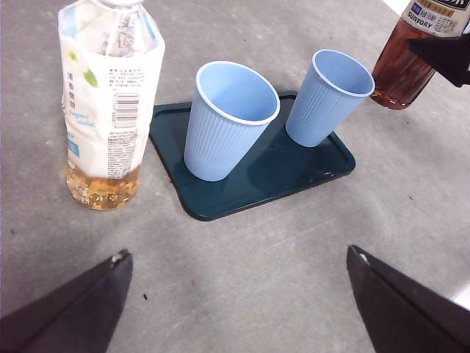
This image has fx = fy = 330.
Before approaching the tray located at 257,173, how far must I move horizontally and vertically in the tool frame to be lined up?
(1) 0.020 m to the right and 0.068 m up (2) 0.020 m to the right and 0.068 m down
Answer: (2)
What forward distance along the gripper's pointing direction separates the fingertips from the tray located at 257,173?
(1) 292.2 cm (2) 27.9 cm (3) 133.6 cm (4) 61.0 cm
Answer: (2)
